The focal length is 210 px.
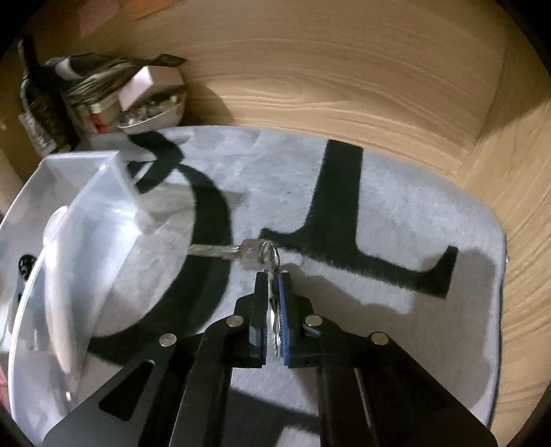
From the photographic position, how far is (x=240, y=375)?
0.103m

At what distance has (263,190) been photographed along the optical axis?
0.606 ft

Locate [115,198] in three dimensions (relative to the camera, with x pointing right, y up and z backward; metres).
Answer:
(-0.122, 0.024, -0.135)

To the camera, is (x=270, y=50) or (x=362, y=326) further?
(x=270, y=50)

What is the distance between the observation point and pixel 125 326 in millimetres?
116

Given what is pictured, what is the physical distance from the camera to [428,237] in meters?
0.151

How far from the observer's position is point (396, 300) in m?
0.126

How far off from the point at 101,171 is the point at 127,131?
17.1 cm

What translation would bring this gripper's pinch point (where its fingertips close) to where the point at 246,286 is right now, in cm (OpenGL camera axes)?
(-1.7, -0.2, -0.8)

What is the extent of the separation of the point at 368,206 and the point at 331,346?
0.141 metres

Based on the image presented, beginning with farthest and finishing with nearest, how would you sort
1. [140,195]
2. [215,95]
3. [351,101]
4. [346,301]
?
[215,95]
[351,101]
[140,195]
[346,301]

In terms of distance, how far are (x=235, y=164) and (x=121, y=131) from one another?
0.201m

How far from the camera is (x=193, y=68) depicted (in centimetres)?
23.1

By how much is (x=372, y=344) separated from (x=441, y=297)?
0.375 ft

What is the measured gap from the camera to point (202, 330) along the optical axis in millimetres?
119

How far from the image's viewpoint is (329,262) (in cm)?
14.6

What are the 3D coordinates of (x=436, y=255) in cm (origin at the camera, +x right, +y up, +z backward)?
(14.3, -2.3, -14.2)

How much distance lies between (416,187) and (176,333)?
24.1cm

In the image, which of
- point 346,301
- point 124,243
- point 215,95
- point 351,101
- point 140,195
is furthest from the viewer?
point 215,95

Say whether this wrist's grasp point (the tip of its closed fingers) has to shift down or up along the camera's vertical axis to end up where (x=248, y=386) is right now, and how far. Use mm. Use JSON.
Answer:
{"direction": "down", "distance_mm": 56}

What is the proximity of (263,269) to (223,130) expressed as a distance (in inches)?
7.45

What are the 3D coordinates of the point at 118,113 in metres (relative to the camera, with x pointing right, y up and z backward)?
(-0.229, 0.174, -0.227)

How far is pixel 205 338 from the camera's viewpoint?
2.69 inches

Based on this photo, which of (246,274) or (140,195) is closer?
(246,274)

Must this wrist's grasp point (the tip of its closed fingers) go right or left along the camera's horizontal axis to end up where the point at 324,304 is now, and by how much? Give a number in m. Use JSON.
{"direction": "right", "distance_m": 0.034}

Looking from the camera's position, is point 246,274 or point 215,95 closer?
point 246,274

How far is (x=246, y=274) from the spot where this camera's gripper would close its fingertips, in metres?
0.022
